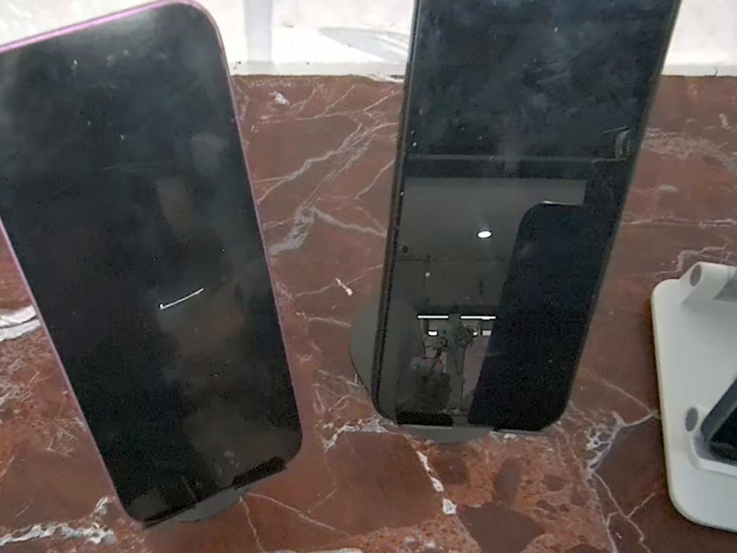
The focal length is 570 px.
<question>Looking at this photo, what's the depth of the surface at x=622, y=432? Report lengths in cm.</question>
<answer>It's roughly 27.2 cm from the lens.</answer>
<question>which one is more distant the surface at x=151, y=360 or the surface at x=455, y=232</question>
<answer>It's the surface at x=455, y=232.</answer>
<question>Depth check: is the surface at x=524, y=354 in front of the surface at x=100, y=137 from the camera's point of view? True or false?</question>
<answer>False</answer>
